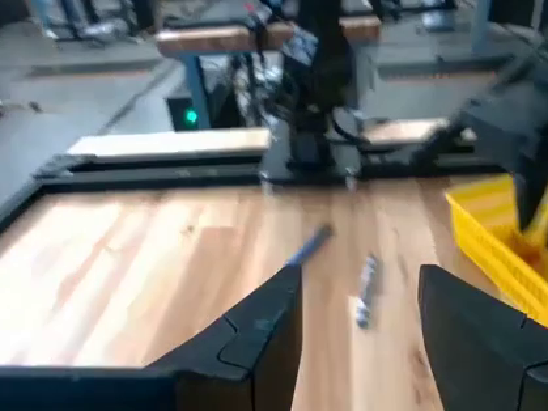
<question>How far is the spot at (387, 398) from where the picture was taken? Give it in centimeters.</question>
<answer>Roughly 28.9 centimeters</answer>
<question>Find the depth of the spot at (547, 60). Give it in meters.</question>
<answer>Roughly 0.262 meters</answer>
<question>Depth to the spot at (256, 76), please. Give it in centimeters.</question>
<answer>Roughly 265.4 centimeters</answer>
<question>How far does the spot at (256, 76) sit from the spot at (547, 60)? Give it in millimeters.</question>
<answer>Roughly 2507 millimeters</answer>
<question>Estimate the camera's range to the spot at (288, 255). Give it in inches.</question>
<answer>Roughly 17.2 inches</answer>
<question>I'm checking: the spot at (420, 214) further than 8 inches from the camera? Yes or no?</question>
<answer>Yes</answer>
